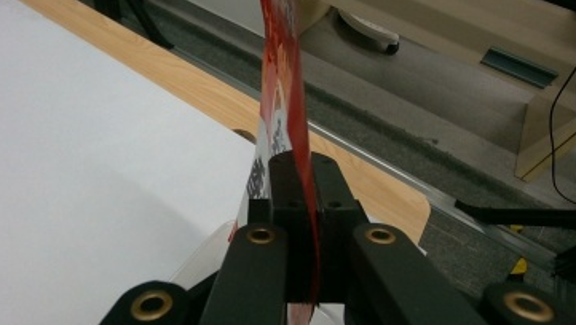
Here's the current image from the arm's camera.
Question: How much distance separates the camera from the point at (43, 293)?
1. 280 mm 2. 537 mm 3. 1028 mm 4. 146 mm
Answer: 1

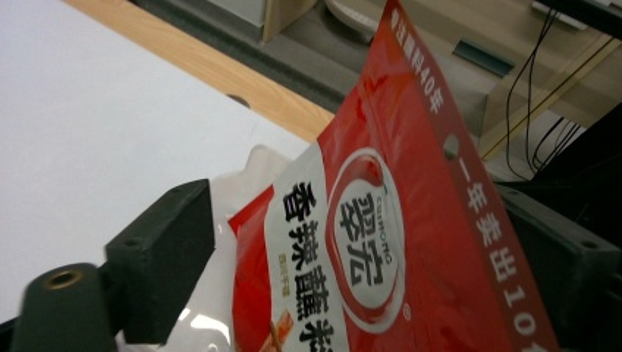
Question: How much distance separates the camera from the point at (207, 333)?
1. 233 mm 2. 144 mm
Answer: 1

